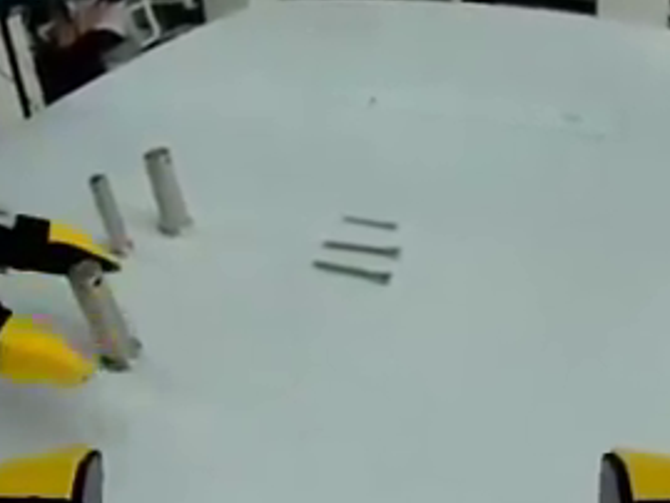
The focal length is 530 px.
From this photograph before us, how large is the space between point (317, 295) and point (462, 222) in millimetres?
123

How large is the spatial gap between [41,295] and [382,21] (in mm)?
764

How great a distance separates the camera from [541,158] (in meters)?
0.441

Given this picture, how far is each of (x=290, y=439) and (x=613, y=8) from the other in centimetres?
288.0

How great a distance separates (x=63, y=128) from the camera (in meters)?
0.602

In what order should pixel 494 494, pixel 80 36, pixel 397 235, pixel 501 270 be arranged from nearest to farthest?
pixel 494 494 → pixel 501 270 → pixel 397 235 → pixel 80 36

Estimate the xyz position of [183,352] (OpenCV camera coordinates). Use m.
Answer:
(-0.087, 0.059, 0.293)

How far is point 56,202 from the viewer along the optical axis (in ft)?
1.460

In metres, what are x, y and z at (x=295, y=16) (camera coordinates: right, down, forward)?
(-0.078, -0.470, 0.985)

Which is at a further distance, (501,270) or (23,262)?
(501,270)

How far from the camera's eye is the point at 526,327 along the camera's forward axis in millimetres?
287

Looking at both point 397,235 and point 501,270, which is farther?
point 397,235

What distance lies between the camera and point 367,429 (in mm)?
244

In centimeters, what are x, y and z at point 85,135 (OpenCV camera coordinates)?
(-29.7, -13.6, 57.3)

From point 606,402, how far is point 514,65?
0.534 meters

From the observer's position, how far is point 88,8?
6.997 feet

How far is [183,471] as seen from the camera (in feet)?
0.751

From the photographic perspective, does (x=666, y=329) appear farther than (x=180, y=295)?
No

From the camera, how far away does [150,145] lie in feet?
1.720

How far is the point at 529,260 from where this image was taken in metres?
0.334

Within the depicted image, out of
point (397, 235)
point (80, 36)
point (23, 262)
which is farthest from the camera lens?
point (80, 36)

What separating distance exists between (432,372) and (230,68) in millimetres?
591

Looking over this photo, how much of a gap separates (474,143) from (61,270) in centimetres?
36.4
